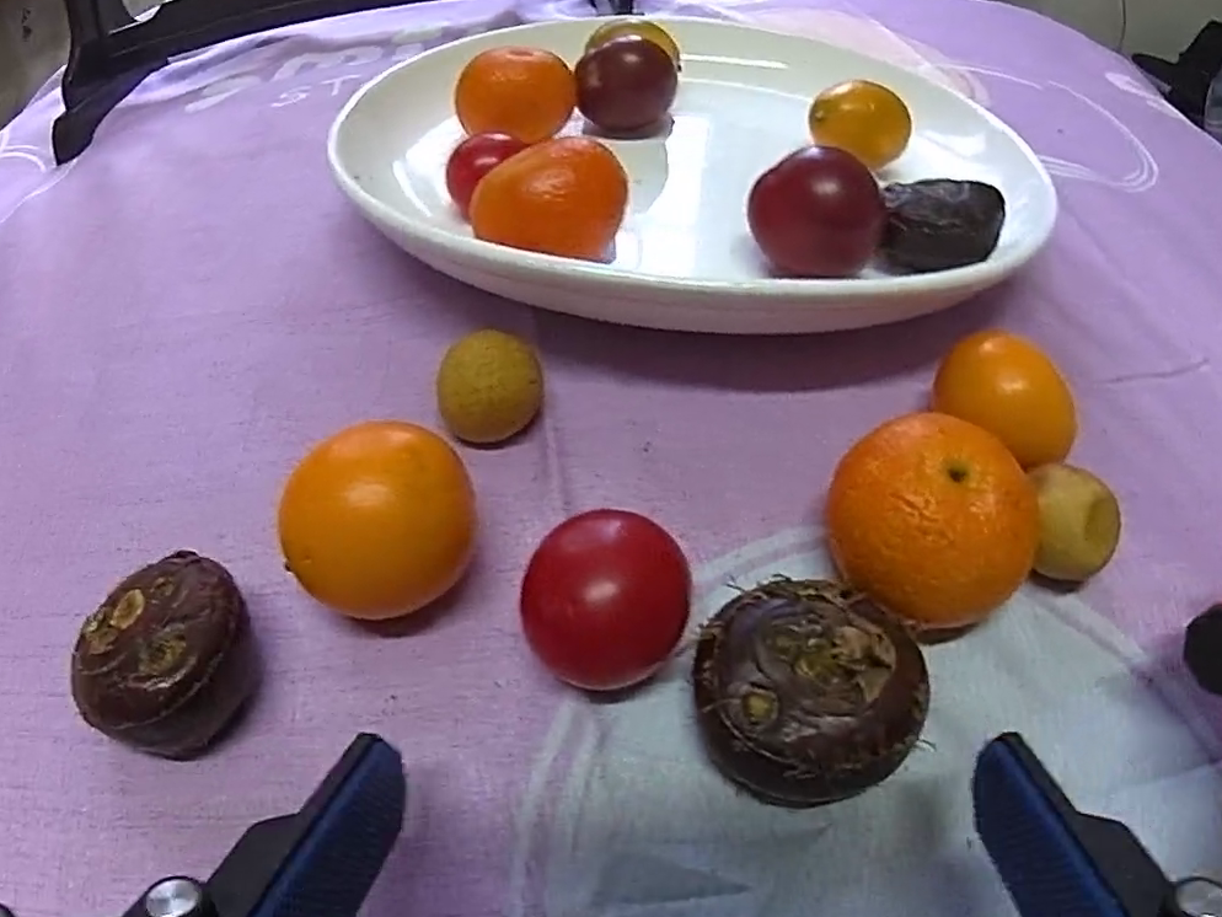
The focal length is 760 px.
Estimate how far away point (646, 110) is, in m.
0.256
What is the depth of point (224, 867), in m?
0.074
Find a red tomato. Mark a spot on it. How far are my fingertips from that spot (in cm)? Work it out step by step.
Where the fingertips would meet: at (684, 737), depth ≈ 13.1 cm
Red tomato: at (605, 593), depth ≈ 12.5 cm
Forward = object depth - fingertip depth = 12.5 - 13.1 = -0.6 cm
Right of the fingertips ≈ -1.3 cm
Down from the fingertips ≈ -2.6 cm
Distance = √(forward² + right² + down²) = √((-0.6)² + (-1.3)² + (-2.6)²) = 3.0 cm
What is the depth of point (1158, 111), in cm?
39.1
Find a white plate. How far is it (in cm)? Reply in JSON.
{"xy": [721, 127], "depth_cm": 28.0}
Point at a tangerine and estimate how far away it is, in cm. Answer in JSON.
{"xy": [932, 515], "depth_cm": 13.3}
